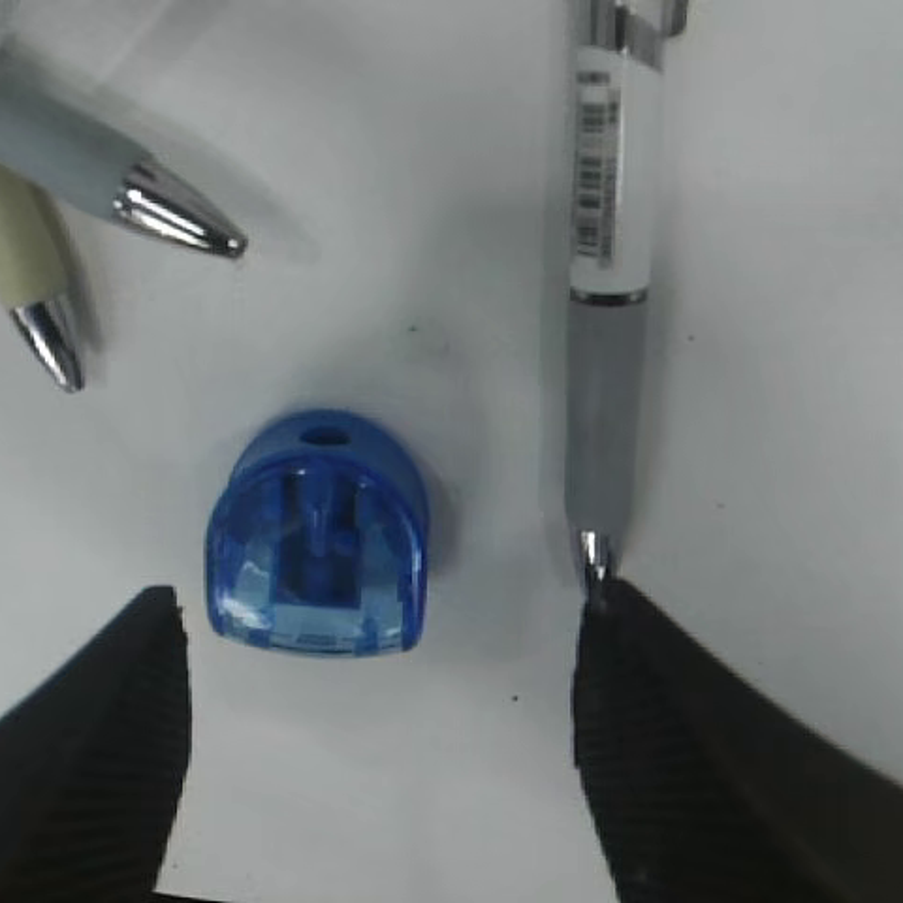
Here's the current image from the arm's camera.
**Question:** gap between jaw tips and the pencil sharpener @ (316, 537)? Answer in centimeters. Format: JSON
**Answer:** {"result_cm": 2.9}

